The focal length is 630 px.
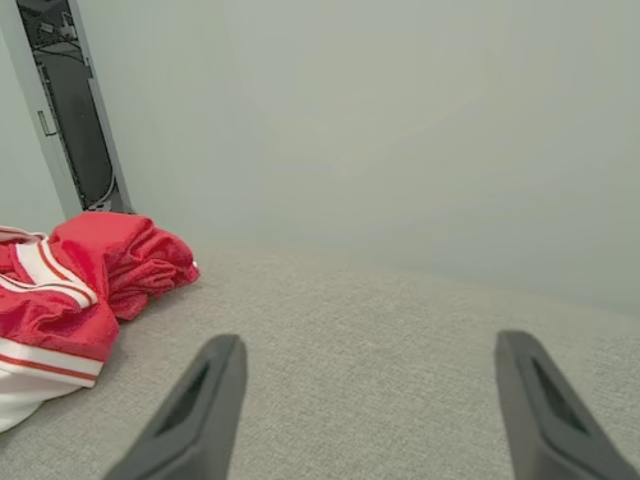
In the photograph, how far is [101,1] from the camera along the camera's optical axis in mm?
1070

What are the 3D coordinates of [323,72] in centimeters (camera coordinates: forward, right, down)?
(85.2, 0.7, -21.8)

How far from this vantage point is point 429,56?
0.750m

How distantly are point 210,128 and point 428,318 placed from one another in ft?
2.262

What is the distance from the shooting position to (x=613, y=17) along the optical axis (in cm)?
61.5

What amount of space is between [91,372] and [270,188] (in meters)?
0.625

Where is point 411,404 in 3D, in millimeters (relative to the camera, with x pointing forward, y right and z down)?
(331, 50, 89)

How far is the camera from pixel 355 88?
32.64 inches

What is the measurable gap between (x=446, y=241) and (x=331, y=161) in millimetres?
200

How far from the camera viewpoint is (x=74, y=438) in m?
0.349

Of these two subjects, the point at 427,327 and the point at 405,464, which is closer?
the point at 405,464

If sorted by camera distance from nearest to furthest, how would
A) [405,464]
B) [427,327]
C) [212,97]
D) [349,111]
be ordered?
[405,464]
[427,327]
[349,111]
[212,97]

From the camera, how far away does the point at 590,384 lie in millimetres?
330

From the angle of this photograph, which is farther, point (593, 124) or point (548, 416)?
point (593, 124)

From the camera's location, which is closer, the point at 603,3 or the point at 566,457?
the point at 566,457

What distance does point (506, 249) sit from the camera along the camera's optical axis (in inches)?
30.47

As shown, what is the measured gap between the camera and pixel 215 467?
0.086 metres

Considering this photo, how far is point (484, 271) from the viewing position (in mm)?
801

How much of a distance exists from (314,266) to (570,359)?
0.821 ft

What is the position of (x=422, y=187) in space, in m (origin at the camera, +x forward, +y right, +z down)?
(0.818, 0.133, -0.067)

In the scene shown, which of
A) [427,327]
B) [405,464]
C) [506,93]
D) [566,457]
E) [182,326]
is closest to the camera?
[566,457]

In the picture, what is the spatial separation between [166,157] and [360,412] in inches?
34.31

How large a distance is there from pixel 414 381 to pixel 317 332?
89 mm
